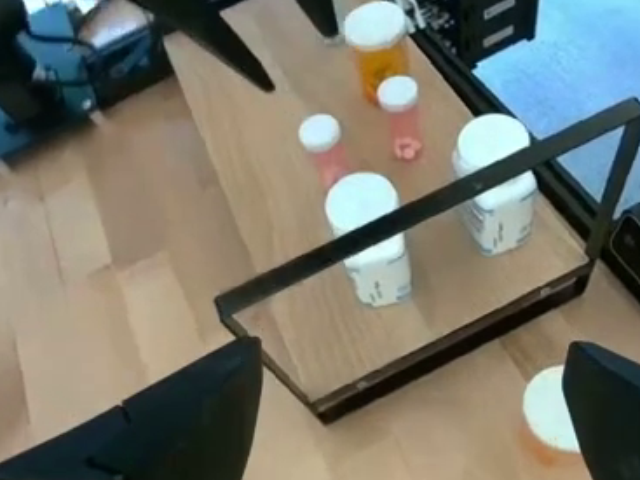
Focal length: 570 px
> Along the direction of approach, how far does the pale round cap at (543,398) lie ahead of the tips in cm?
Roughly 16.3cm.
> The white cap at (377,20): how do the jaws need to move on all three axes to get there in cm?
0.2cm to the left, 8.7cm up, 34.4cm forward.
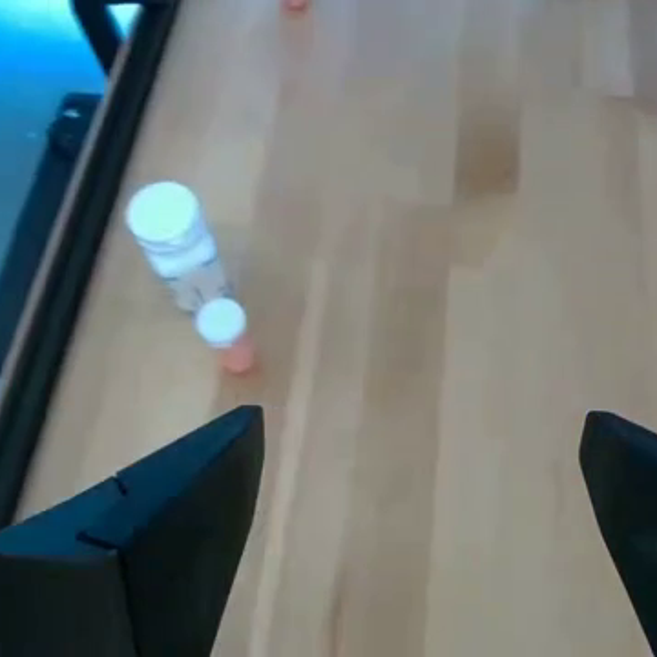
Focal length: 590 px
> Along the direction of approach, how far does the pink bottle at (223,312) lie ahead of the tips in cm?
Roughly 21.3cm.
> The white bottle at (166,219): how do the jaws need to move on all three axes to get there in cm?
12.3cm to the left, 0.4cm up, 22.8cm forward.
